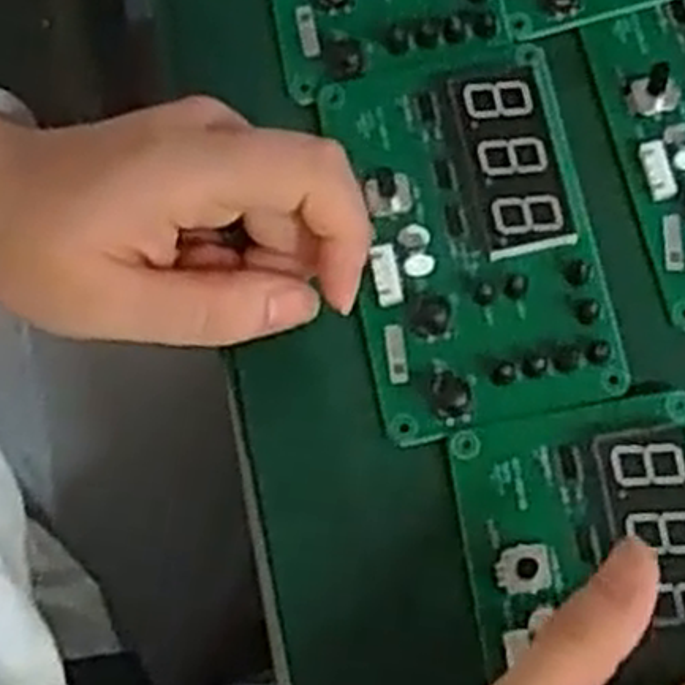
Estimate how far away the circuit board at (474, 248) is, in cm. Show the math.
Endpoints: (429, 74), (512, 418)
Physical size ≈ 11.1 cm
Apparent size = sqrt((512 - 429)^2 + (418 - 74)^2) = 354 px
Focal length ≈ 1220 px
Depth = focal length * physical size / apparent size = 1220 * 11.1 / 354 = 38.3 cm
